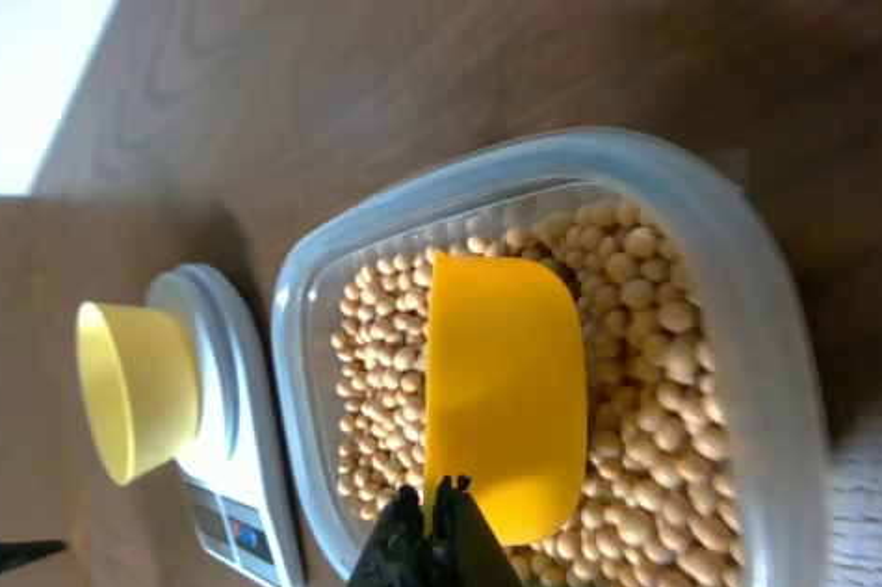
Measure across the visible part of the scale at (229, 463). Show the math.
Real span ≈ 22.0 cm
Edges: (194, 265), (254, 581)
Span in pixels = √((254 - 194)² + (581 - 265)²) = 322 px
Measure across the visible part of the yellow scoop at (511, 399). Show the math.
Real span ≈ 3.3 cm
Edges: (428, 397), (586, 401)
Span in pixels = √((586 - 428)² + (401 - 397)²) = 158 px
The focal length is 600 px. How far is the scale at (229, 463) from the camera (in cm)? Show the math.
Distance = focal length × real span / span in pixels = 600 × 22.0 / 322 = 41.0 cm
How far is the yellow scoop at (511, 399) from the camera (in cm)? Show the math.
Distance = focal length × real span / span in pixels = 600 × 3.3 / 158 = 12.5 cm
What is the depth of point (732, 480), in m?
0.114
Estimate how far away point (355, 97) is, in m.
0.280
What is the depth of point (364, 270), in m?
0.194
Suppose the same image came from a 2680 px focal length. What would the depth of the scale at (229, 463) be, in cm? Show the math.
Distance = focal length × real span / span in pixels = 2680 × 22.0 / 322 = 183.1 cm
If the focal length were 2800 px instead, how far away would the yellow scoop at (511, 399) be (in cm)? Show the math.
Distance = focal length × real span / span in pixels = 2800 × 3.3 / 158 = 58.5 cm
